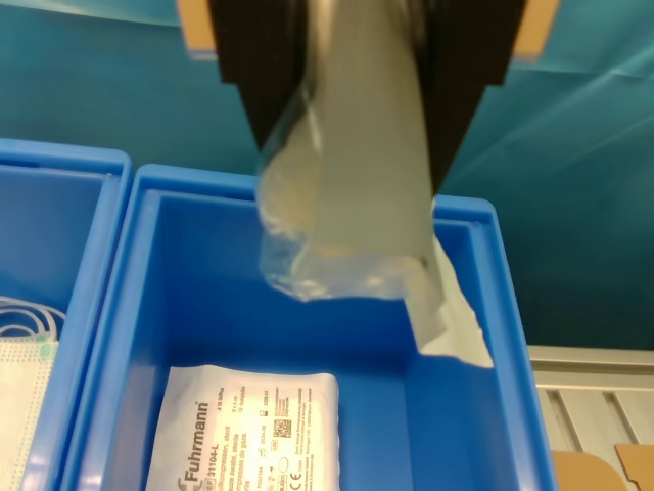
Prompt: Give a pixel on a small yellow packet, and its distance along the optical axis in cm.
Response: not in this picture

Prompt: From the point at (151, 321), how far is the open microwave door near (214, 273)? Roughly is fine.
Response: no open microwave door in view

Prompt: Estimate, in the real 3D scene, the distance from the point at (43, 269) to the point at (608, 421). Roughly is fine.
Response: 32 centimeters

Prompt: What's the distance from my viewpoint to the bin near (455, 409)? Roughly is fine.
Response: 27 centimeters

